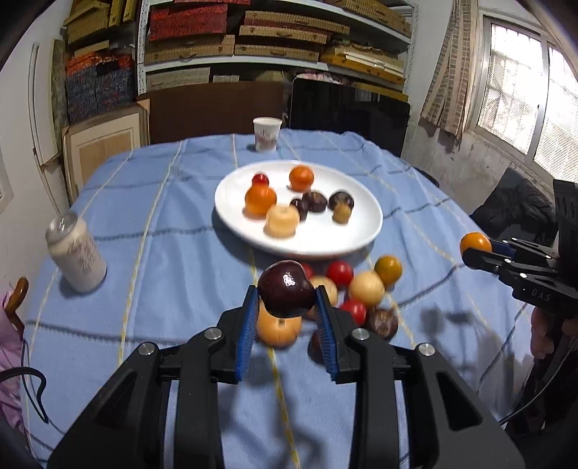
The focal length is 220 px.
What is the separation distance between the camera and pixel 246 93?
3.646ft

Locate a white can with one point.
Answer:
(75,252)

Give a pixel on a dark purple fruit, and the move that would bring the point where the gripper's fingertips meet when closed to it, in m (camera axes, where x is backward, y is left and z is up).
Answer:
(285, 294), offset (0.020, 0.000, 0.006)

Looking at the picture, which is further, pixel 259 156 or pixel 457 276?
pixel 259 156

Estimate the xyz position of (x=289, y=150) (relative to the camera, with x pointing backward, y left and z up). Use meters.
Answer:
(-0.573, -0.010, 0.239)

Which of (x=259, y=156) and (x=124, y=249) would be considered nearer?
(x=124, y=249)

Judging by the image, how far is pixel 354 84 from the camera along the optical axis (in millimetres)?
1278

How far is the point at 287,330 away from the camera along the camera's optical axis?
0.605ft

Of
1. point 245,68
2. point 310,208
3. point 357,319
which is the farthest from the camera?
point 245,68

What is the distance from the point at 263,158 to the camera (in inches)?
20.48

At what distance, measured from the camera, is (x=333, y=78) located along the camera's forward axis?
1.251 meters

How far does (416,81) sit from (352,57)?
25.99 inches

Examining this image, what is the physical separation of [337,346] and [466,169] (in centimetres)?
170.6

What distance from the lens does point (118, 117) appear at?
0.872m

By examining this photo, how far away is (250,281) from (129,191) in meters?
0.327

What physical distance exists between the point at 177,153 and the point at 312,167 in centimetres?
36.2

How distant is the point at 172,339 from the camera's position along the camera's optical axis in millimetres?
183

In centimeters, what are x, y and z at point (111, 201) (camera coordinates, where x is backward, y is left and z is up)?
(-32.6, 33.4, 6.9)

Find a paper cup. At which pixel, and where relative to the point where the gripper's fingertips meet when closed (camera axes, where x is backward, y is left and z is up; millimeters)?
(266, 133), offset (-372, 47, 292)

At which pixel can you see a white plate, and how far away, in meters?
(325,241), 0.303 meters

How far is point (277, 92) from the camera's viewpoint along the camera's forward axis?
1161 millimetres
